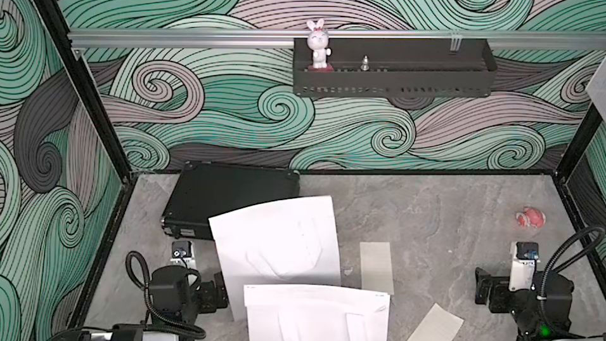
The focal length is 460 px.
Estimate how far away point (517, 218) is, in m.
1.121
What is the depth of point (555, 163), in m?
1.259
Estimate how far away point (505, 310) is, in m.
0.865
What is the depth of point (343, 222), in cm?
113.2
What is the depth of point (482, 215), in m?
1.148
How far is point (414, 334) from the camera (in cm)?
94.0
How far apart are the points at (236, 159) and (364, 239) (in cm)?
41.4
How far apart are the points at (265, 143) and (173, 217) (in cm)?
30.9
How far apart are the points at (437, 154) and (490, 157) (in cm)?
14.8
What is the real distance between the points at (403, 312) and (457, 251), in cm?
21.4
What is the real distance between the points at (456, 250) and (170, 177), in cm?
75.9
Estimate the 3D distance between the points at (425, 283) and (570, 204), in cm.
52.0
